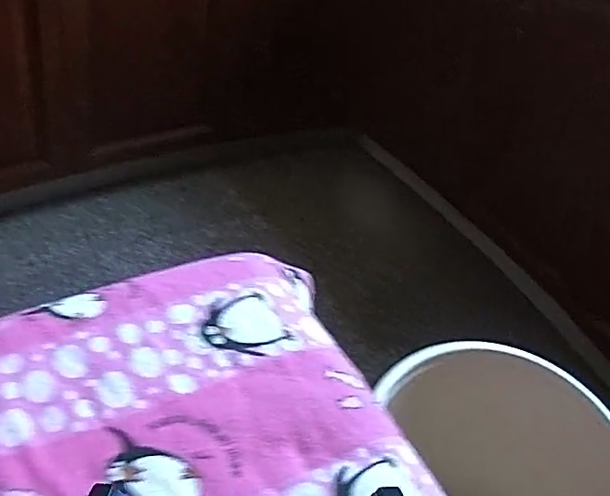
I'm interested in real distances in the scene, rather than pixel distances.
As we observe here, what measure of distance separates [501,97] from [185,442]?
3.699ft

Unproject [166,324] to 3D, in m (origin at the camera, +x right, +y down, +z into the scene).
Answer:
(-0.083, 0.045, 0.336)

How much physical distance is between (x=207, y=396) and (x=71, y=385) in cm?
7.7

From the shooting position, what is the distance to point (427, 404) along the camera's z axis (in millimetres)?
494

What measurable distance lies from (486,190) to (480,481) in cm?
86.1

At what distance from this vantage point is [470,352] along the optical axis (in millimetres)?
478

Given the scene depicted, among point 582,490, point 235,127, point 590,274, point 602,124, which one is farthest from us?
point 235,127

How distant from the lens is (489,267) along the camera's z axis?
1338 millimetres

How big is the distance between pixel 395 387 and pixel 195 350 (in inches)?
7.15

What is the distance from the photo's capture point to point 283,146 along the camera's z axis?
1563 mm

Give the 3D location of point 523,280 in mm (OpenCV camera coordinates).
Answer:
(505, 59, 1263)

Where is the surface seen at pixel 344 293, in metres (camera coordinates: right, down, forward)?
(0.083, 0.094, 1.191)

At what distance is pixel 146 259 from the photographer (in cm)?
117.8

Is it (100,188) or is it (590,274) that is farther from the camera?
(100,188)

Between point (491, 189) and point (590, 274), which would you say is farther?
point (491, 189)

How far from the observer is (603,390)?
3.523 ft

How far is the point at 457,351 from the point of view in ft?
1.55

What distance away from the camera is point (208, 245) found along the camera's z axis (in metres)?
1.25

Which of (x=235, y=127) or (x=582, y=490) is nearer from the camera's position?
(x=582, y=490)

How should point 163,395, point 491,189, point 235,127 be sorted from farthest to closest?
point 235,127 > point 491,189 > point 163,395

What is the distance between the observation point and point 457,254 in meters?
1.36

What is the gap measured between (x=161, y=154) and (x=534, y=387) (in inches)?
43.09

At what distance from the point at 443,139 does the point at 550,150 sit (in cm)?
31.5
